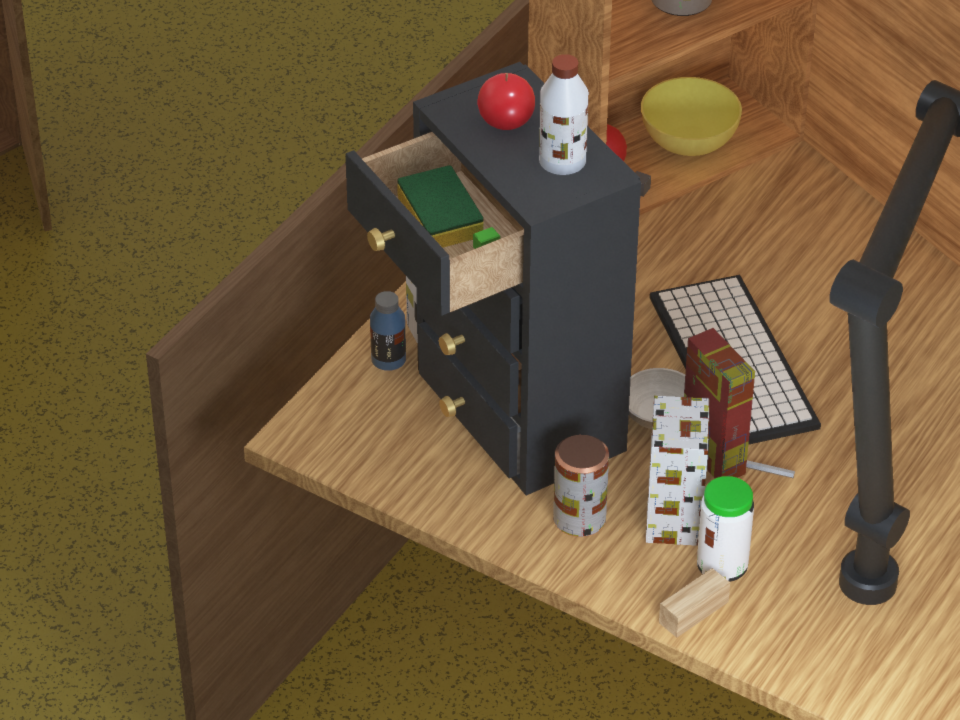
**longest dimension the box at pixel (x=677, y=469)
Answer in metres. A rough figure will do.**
0.2

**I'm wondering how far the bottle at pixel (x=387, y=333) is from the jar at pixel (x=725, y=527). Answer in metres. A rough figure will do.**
0.6

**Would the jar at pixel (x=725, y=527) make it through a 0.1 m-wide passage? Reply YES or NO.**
YES

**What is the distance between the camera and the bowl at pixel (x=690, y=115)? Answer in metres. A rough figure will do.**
4.1

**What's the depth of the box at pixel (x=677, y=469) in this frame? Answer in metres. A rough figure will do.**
3.4

